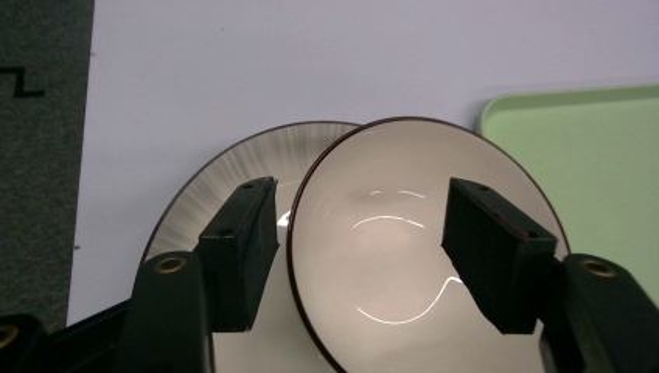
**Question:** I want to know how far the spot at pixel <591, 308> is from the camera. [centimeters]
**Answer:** Approx. 5.6 centimeters.

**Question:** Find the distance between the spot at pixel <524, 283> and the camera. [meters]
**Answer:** Approx. 0.073 meters.

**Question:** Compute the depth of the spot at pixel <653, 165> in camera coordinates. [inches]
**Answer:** Approx. 12.9 inches.

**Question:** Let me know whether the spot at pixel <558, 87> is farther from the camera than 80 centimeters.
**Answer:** Nope.

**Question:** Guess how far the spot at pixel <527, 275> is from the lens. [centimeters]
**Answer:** Approx. 7.3 centimeters.

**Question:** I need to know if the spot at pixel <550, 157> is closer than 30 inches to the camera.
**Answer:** Yep.

